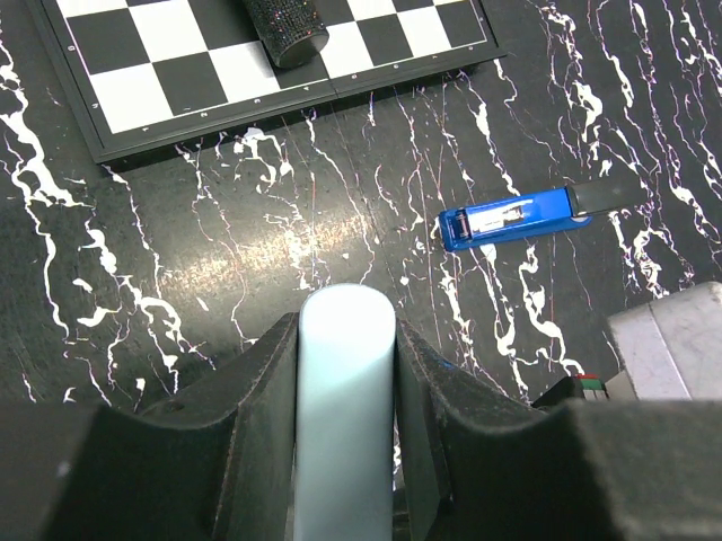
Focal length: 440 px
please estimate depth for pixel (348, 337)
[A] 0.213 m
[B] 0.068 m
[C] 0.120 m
[C] 0.120 m
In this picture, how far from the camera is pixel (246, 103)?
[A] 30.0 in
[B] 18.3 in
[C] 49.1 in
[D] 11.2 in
[D] 11.2 in
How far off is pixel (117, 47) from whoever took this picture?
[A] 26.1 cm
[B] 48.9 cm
[A] 26.1 cm
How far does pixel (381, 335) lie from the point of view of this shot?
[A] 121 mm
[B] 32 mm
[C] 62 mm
[A] 121 mm
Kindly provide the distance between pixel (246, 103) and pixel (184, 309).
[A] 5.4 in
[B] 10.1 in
[A] 5.4 in
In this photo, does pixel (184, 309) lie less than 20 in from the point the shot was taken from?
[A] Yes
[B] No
[A] Yes
